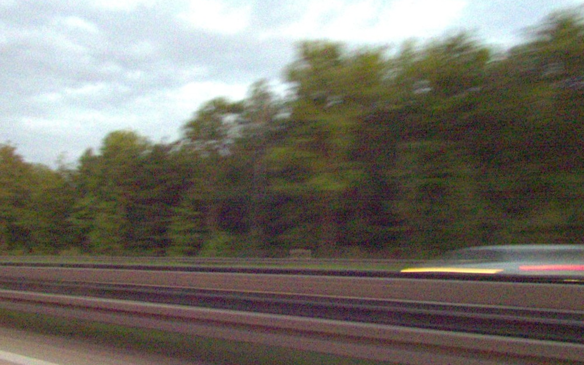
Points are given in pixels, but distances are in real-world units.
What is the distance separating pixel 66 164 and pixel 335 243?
40.1 metres

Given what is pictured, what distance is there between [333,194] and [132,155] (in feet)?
99.8

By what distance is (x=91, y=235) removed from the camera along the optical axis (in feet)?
225

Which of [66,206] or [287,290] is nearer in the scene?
[287,290]

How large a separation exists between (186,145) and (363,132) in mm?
20134

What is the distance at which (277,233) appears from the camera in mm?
53445

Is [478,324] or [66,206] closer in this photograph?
[478,324]

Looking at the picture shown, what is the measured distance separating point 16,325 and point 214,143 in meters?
50.3

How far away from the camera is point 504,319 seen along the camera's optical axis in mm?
6548

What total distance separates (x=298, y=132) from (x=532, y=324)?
144 feet

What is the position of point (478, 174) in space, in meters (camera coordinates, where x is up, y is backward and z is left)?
(0.46, -41.18, -12.47)

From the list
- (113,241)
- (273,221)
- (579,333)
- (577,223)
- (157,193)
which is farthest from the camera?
(113,241)

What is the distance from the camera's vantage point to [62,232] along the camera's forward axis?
72.5 metres

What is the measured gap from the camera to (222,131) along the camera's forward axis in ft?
193

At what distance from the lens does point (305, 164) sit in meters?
45.4

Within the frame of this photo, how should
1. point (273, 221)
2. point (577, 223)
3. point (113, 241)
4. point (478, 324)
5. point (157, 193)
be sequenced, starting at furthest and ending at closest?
point (113, 241), point (157, 193), point (273, 221), point (577, 223), point (478, 324)

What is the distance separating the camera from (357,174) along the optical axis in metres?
50.6

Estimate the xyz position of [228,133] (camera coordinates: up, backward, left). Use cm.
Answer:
(500, -6176, 682)

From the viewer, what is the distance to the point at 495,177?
146 feet

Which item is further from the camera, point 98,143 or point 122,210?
point 98,143

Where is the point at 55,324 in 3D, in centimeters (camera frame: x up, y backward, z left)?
(-257, -1042, 444)

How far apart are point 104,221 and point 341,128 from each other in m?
34.2

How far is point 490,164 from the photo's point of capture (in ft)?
149
